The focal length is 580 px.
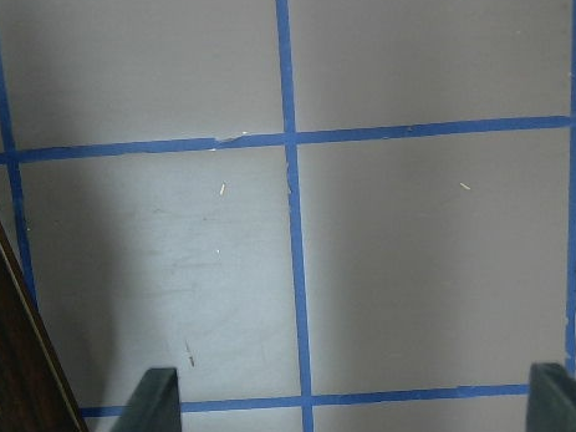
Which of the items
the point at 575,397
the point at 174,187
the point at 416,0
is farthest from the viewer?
the point at 174,187

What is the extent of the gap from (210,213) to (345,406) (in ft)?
0.692

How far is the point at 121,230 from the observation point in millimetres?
506

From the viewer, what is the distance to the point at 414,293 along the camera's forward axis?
501 millimetres

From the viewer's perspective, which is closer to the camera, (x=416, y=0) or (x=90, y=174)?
(x=416, y=0)

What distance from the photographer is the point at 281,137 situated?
488mm

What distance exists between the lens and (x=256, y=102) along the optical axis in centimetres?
48.5

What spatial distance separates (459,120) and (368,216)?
108 mm

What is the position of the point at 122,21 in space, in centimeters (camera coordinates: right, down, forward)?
(-13.3, -15.6, 48.1)

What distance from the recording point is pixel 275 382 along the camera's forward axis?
51.9cm

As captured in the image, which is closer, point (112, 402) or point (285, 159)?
point (285, 159)

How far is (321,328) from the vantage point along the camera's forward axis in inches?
20.08

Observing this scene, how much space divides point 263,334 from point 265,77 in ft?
0.721

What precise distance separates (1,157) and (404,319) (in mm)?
371

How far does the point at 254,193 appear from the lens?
496mm

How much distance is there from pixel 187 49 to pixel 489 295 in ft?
1.078

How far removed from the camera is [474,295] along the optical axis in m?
0.499

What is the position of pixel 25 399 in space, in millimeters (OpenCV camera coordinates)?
(-205, 143, 458)

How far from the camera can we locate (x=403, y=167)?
486 mm

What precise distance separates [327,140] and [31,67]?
0.250 meters

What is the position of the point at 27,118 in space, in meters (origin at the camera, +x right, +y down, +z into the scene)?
(-0.216, -0.080, 0.496)

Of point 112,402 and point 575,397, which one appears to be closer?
point 575,397

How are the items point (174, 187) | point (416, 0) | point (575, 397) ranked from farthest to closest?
point (174, 187)
point (416, 0)
point (575, 397)
